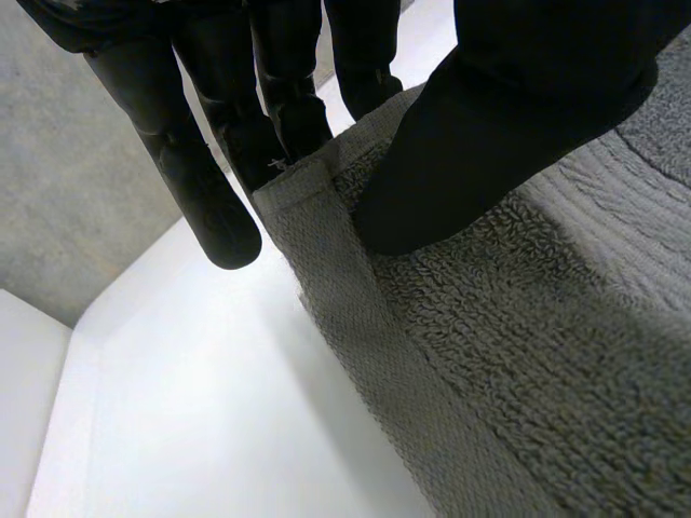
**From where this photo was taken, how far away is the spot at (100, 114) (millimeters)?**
479mm

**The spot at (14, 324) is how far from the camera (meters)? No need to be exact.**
0.46m

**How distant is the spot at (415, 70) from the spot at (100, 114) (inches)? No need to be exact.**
14in

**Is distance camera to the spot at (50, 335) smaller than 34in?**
Yep

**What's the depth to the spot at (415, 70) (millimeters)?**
406mm

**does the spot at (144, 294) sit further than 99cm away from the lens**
Nope

